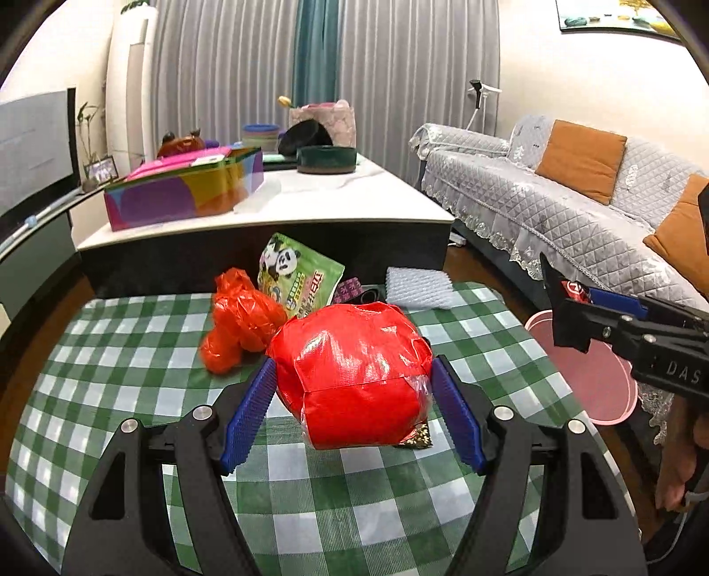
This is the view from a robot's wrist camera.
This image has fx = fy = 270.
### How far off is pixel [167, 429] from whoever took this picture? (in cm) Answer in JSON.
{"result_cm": 6.5}

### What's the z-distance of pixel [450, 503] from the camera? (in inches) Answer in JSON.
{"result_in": 5.8}

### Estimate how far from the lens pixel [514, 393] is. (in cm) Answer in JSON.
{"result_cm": 22.9}

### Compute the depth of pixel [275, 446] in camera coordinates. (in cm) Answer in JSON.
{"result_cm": 18.5}

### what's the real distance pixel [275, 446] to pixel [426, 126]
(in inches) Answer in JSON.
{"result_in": 72.1}

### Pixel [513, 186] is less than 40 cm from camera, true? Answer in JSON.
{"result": false}

